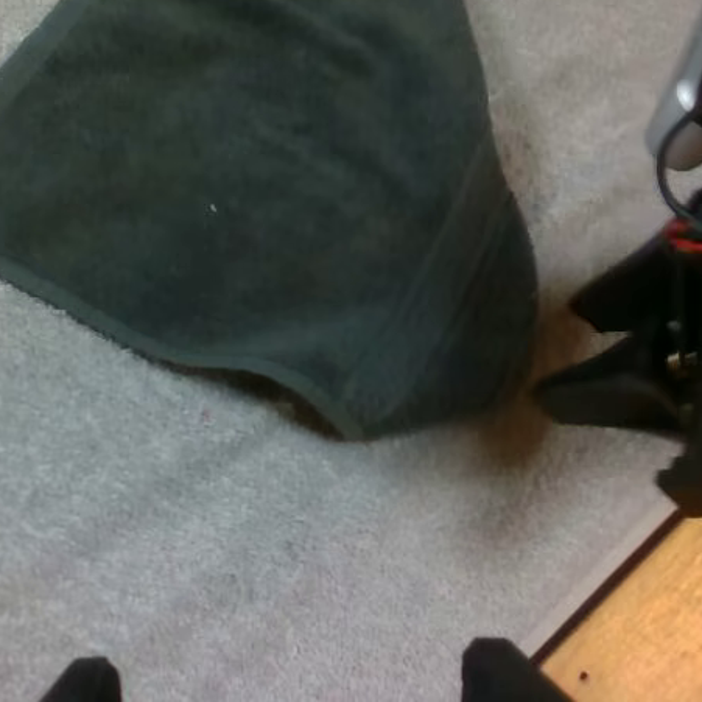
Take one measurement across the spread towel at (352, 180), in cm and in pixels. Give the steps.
Real size: about 23.0 cm
Opposite edges: (20, 46), (532, 254)
Size in the image = sqrt((532 - 20)^2 + (254 - 46)^2) = 553 px
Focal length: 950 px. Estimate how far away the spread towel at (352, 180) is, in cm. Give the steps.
Depth = focal length * real size / size in the image = 950 * 23.0 / 553 = 39.5 cm
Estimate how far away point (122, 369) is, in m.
0.36
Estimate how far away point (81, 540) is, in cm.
34.2
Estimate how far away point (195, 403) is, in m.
0.37
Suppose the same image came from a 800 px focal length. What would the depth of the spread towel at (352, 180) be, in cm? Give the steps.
Depth = focal length * real size / size in the image = 800 * 23.0 / 553 = 33.3 cm
